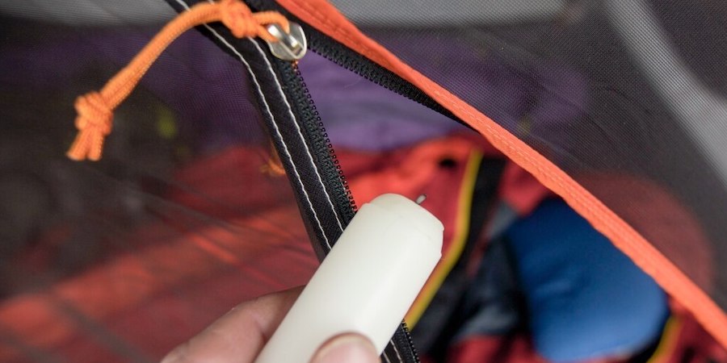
The distance separating the tent zipper @ (317, 138) and the knot in orange cord @ (90, 126) is roughly 62 mm.
The breadth of the knot in orange cord @ (90, 126) is about 9 mm.
The real-world length of the knot in orange cord @ (90, 126) comes to approximately 17 mm.
The distance between the lens and the knot in orange cord @ (90, 126) is 231 mm.
